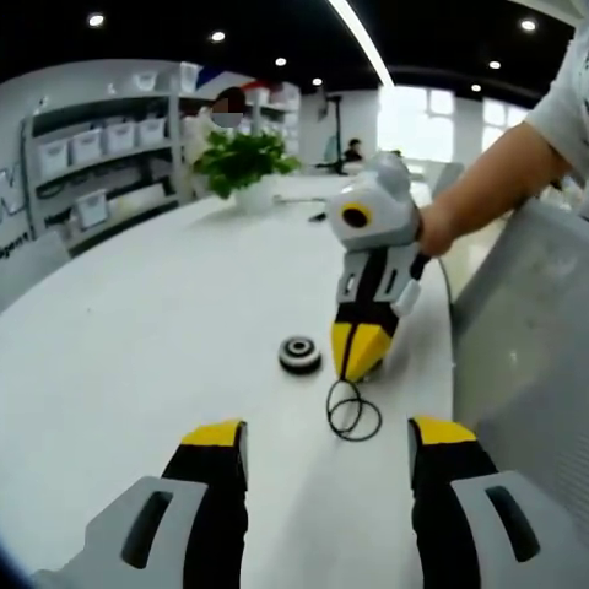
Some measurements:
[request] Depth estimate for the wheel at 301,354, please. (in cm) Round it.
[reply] About 25cm
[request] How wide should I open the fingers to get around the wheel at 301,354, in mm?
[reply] About 41mm
